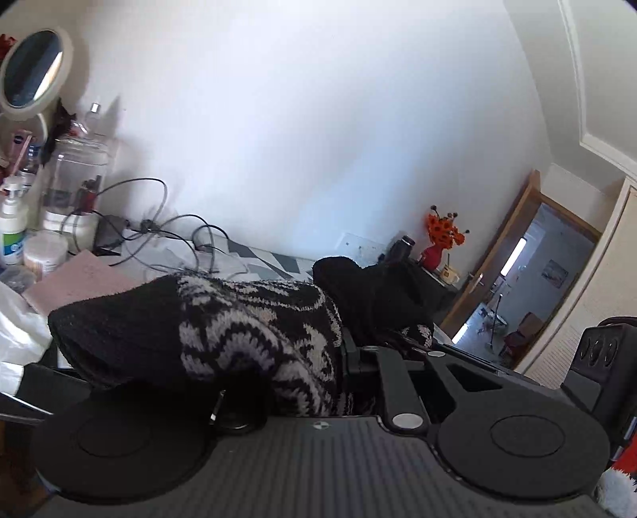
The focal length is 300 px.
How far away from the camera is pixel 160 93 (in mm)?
598

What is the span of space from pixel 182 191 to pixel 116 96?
13.80 inches

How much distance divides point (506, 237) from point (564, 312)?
85.6 centimetres

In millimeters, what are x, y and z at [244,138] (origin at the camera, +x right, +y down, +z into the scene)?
(-229, -374, 811)

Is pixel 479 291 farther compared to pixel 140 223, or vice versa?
pixel 479 291

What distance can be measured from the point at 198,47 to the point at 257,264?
67.6 centimetres

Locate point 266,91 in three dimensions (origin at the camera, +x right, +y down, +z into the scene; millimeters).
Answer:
(-164, -509, 764)

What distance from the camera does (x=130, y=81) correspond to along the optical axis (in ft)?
1.74

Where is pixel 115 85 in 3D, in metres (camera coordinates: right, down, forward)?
(-0.515, -0.448, 0.507)

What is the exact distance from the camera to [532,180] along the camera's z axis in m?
2.04

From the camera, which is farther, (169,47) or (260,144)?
(260,144)

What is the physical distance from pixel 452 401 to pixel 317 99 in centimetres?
98.2

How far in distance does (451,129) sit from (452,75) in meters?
0.28

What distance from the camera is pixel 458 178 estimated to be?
1.51m

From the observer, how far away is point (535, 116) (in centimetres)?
157.1

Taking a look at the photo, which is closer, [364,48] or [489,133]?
[364,48]

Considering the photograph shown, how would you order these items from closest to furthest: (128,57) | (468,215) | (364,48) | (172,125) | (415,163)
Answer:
1. (128,57)
2. (172,125)
3. (364,48)
4. (415,163)
5. (468,215)

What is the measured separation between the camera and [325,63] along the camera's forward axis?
802 mm

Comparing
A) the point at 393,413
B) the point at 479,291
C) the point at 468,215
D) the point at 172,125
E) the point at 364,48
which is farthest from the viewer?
the point at 479,291

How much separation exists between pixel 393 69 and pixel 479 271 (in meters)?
1.95

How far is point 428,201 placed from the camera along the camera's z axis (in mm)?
1471

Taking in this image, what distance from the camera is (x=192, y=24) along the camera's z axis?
53.4 cm

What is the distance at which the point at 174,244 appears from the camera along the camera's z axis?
0.74 metres
